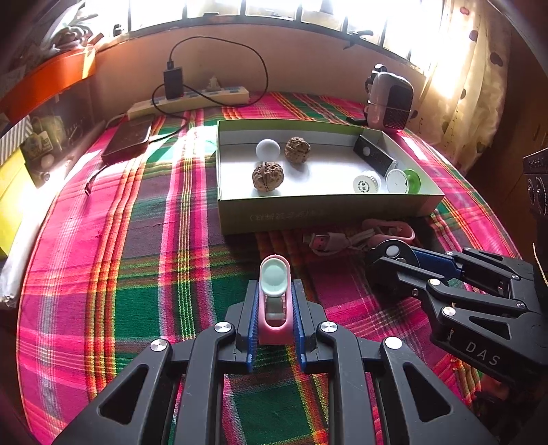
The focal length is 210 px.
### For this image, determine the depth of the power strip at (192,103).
0.337m

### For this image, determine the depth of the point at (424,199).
0.176m

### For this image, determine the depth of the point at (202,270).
0.140m

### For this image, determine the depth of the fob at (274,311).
0.103m

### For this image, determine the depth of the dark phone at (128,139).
0.235m

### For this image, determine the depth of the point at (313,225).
0.170m

